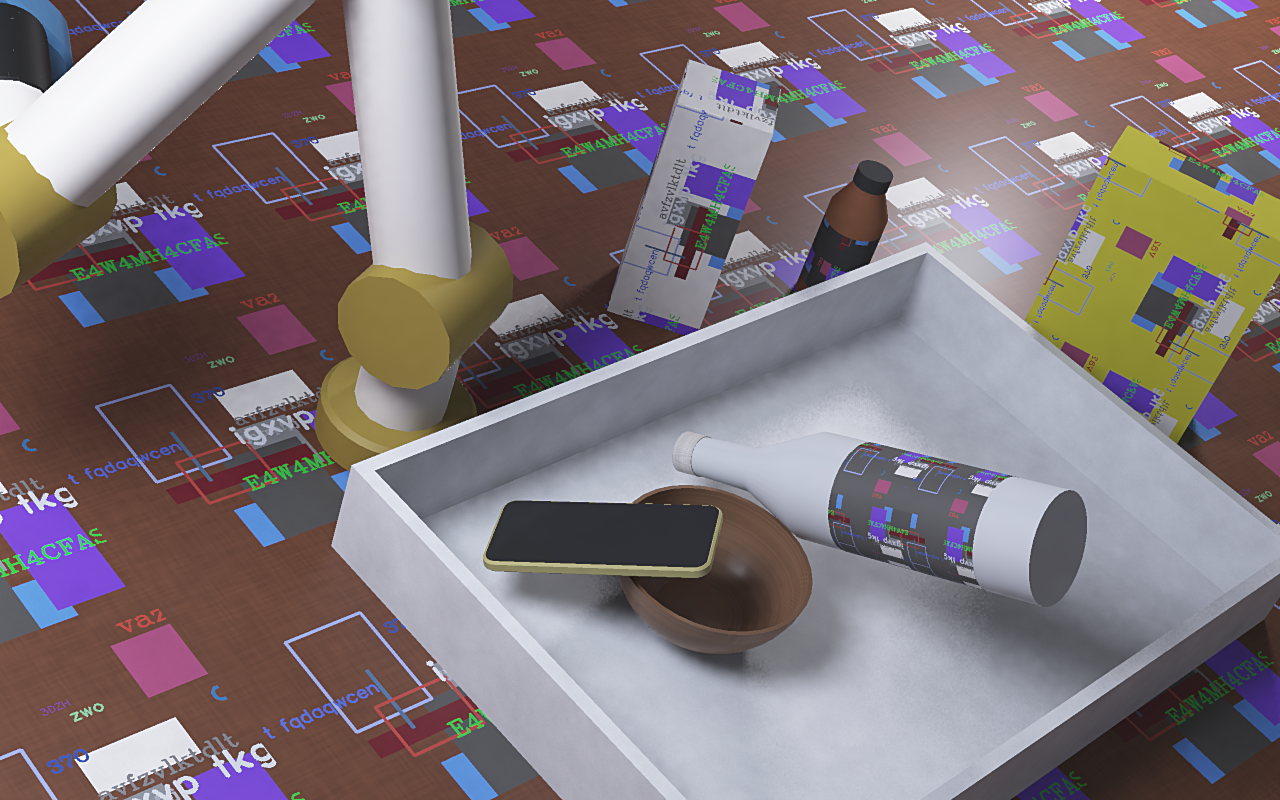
Let me know whether the box near (694, 198) is farther from the camera than 3 m. (Y/N)
Answer:
N.
what depth is the bowl near (736, 585) at
Report lengths in m.
Answer:
Approximately 1.40 m.
Camera distance of the bottle near (849, 226)? Report lengths in m.
Answer:
Approximately 1.64 m.
Let me know the depth of the surface at (860, 389). Report lengths in m.
Answer:
Approximately 1.62 m.
How much extra distance from the camera does the surface at (1045, 222) have compared with the surface at (270, 751)? Report lengths in m.
Answer:
Approximately 0.71 m.
So how far is the box near (694, 198) from the surface at (270, 751)? Report lengths in m.
Answer:
Approximately 0.56 m.
